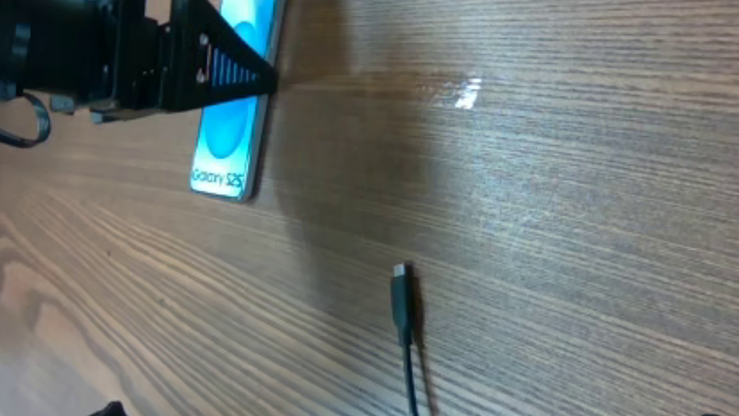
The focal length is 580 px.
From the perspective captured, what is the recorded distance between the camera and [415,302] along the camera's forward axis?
0.281 meters

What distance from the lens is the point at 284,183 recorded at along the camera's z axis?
0.362 metres

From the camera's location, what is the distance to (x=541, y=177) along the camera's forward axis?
0.243 metres

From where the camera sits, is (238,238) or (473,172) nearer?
(473,172)

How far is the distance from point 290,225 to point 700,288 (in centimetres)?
22.8

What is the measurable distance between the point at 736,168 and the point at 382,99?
0.176 metres

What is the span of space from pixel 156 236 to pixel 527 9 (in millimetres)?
330

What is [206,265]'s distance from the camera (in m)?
0.410

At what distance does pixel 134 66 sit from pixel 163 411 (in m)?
0.252

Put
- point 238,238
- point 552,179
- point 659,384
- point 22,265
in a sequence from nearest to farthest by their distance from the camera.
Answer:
point 659,384 < point 552,179 < point 238,238 < point 22,265

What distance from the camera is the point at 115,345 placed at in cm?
48.9

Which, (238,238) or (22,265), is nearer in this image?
(238,238)

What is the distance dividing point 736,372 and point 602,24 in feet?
0.468

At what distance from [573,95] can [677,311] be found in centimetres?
9.6

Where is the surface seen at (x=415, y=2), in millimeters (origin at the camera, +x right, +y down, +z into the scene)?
(25, -108, 307)

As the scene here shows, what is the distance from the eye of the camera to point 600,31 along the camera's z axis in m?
0.233

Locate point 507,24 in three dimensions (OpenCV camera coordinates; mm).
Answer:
(64, -84, 265)

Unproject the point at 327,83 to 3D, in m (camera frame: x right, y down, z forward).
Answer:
(-0.024, -0.073, 0.346)

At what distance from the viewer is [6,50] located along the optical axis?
0.285m

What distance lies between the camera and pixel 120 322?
1.596ft

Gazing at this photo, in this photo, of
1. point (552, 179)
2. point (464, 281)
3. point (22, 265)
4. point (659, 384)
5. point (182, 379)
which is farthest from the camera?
point (22, 265)

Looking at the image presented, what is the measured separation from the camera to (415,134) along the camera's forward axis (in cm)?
29.5

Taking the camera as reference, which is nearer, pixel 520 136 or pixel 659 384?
pixel 659 384
